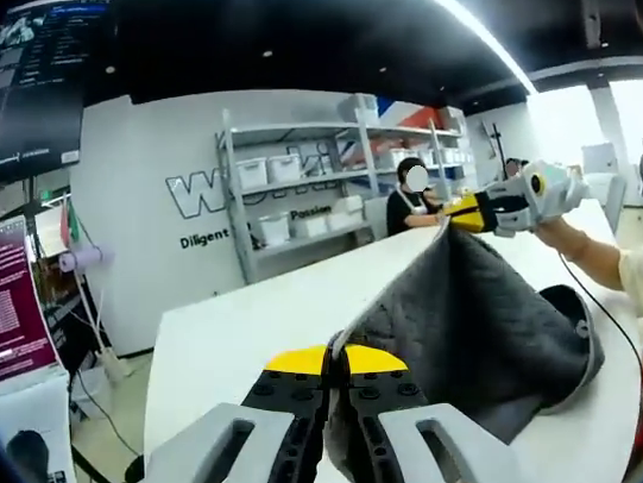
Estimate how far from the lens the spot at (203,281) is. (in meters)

2.461 m

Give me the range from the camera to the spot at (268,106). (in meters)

2.786 m

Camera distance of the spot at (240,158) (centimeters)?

261.4 cm

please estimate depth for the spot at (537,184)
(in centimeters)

22.3 cm

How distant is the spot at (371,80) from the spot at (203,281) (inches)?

141.0 in

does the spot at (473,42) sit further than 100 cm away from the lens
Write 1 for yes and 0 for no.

1

